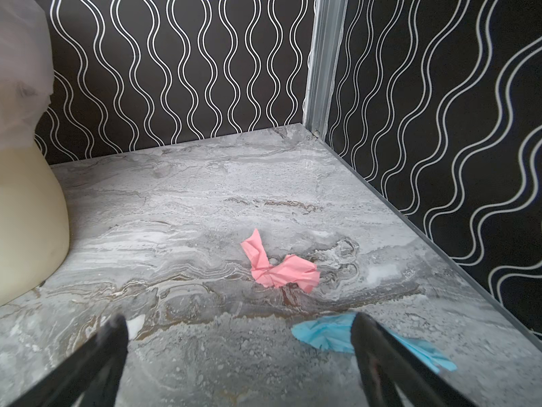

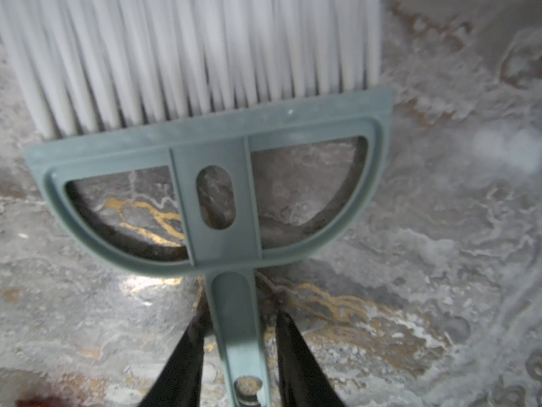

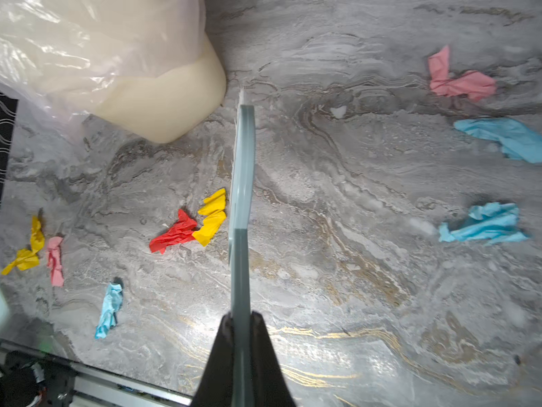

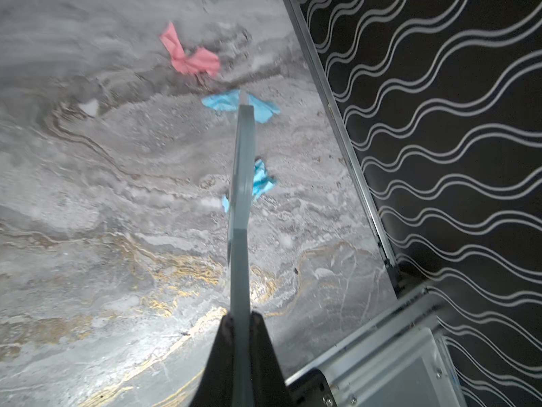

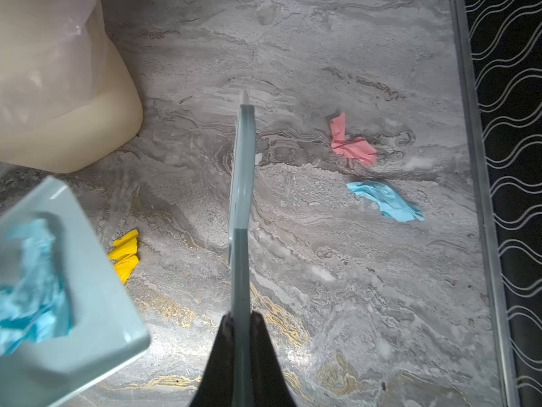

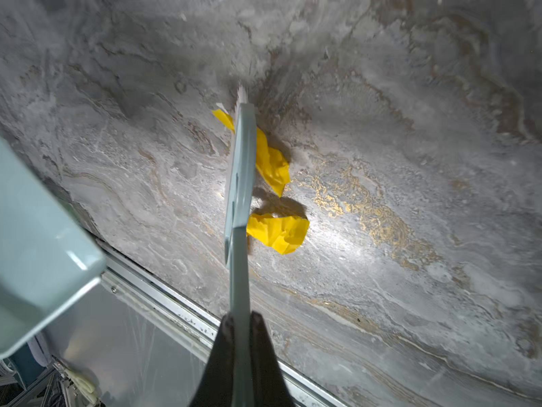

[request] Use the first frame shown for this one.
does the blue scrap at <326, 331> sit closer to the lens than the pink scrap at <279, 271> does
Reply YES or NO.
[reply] YES
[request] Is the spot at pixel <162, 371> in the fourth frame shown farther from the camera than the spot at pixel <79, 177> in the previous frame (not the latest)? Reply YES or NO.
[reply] NO
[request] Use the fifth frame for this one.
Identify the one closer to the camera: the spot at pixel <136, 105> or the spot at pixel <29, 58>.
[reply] the spot at pixel <29, 58>
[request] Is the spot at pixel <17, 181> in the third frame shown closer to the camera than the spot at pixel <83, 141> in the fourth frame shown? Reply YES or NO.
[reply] NO
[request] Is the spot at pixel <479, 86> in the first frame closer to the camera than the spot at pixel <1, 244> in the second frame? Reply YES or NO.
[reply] NO
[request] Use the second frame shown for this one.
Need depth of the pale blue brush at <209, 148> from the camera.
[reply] 71mm
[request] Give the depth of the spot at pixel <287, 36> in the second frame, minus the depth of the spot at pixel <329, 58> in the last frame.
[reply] -104mm
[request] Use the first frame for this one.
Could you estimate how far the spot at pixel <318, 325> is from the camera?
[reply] 173mm
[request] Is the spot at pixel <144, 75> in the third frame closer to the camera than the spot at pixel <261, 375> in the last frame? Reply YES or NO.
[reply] NO
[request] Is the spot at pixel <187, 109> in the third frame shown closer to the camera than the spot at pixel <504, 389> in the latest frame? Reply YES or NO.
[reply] NO
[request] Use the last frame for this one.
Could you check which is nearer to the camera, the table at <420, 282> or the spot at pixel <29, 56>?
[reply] the table at <420, 282>
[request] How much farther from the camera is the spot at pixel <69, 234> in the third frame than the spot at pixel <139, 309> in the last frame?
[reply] 80mm
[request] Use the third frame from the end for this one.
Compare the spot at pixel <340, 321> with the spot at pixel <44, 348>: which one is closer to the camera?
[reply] the spot at pixel <44, 348>
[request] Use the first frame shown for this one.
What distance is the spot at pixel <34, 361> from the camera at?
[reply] 154mm
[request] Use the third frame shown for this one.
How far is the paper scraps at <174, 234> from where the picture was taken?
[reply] 368mm
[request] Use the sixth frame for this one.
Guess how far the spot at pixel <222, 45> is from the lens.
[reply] 190mm
